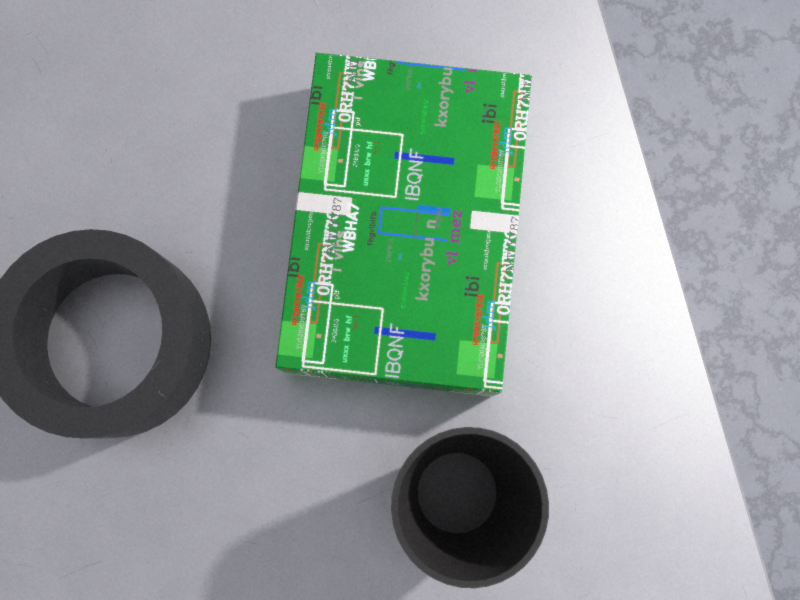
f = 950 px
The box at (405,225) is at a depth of 485 millimeters.
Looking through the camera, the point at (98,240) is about 486 millimeters away.
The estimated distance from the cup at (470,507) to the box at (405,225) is 156 millimeters.
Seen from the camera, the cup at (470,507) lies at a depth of 510 millimeters.
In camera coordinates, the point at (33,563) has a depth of 511 millimeters.
